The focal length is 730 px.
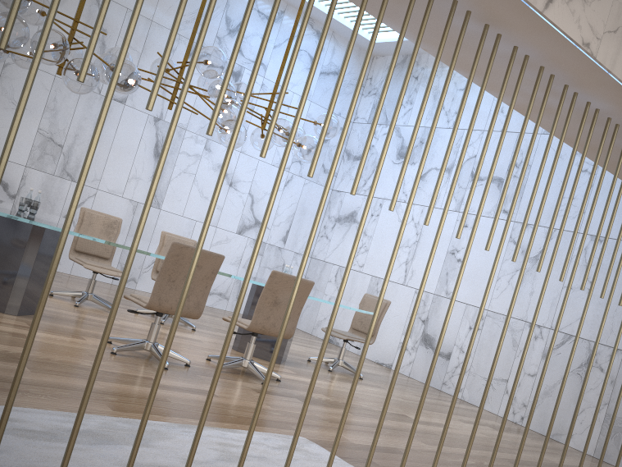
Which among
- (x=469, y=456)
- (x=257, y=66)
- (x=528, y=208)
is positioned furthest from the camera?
(x=469, y=456)

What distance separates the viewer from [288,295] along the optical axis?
6.51 metres

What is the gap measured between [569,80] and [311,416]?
3.20 meters

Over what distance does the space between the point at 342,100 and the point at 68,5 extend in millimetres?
4770

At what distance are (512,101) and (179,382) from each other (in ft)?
10.7

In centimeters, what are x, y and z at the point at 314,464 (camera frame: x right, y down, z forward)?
(2, 136, 425)

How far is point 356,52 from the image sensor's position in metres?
12.7

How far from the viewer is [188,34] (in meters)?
10.8

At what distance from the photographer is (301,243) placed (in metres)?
12.6

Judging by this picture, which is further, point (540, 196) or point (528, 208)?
point (540, 196)

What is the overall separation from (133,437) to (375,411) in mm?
3420

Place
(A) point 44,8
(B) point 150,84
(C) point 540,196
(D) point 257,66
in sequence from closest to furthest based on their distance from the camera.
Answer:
(D) point 257,66 → (A) point 44,8 → (C) point 540,196 → (B) point 150,84

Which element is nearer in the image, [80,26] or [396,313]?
[80,26]

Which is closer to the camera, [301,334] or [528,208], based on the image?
[528,208]

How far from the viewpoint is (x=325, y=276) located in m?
12.4

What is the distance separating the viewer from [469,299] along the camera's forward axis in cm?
993

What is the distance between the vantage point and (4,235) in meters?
6.16

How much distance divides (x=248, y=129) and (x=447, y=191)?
3.31m

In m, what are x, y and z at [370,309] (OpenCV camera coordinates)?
(0.70, 0.89, 8.44)

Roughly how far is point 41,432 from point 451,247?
306 inches

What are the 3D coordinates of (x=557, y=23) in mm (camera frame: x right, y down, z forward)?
(1122, -954, 3272)

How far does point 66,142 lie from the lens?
10.0m

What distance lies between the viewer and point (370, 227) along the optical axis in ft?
38.9
